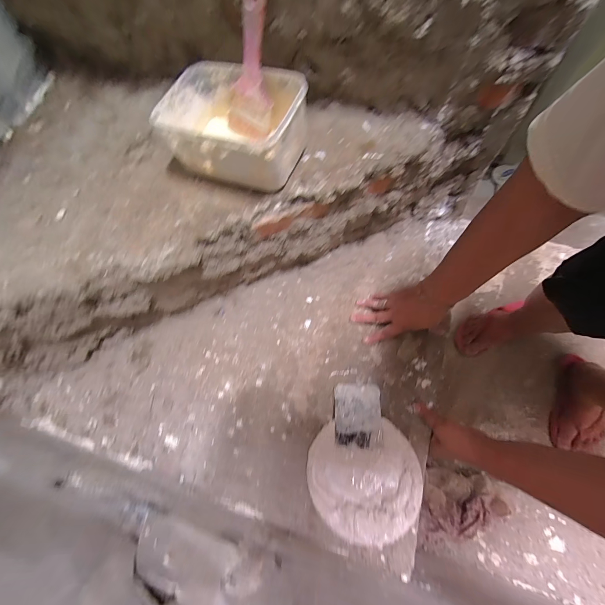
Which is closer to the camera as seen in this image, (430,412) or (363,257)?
(430,412)

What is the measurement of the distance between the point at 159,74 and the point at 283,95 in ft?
0.949

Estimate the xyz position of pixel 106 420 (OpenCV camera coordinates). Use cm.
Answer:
(-34.1, 20.5, 48.4)

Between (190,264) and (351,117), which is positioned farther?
(351,117)

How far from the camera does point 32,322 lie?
397 mm

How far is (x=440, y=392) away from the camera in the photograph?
71.3cm

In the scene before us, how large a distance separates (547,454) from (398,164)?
0.438m

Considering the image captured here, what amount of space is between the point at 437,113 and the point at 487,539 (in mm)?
810

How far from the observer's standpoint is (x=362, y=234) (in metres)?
0.570

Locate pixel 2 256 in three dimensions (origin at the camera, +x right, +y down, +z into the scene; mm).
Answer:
(-422, -65, 391)

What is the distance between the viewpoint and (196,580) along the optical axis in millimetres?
246

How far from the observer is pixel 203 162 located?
15.48 inches

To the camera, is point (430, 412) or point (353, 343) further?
point (353, 343)

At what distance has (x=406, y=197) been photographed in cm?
51.5

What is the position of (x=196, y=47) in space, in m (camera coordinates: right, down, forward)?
(-0.168, -0.401, 0.438)

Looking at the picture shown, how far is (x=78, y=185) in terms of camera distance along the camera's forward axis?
443 mm

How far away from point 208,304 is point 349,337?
0.926ft

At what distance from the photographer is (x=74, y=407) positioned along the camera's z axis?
1.597ft

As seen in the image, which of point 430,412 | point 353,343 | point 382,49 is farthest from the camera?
point 353,343

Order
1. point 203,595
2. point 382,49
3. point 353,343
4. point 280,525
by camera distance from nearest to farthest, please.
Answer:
point 203,595, point 382,49, point 280,525, point 353,343

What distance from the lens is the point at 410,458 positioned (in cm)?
44.0

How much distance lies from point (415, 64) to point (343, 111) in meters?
0.117

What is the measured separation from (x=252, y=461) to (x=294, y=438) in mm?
78
